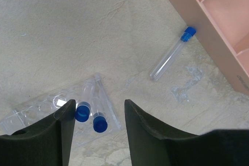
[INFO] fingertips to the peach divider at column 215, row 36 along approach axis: 3.2 in
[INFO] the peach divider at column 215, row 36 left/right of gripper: right
